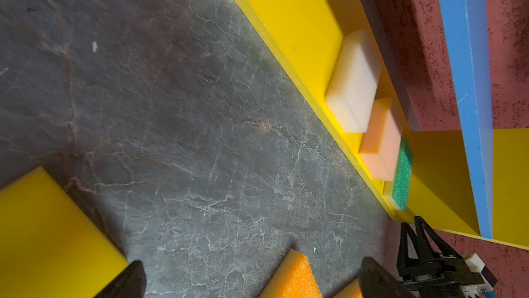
To widen the gripper's gap from the green sponge, is a move to the left or to the right needed?

left

If the camera-carrying gripper advances 13 inches, do the fingertips stop short of the point even with the green sponge?

No.

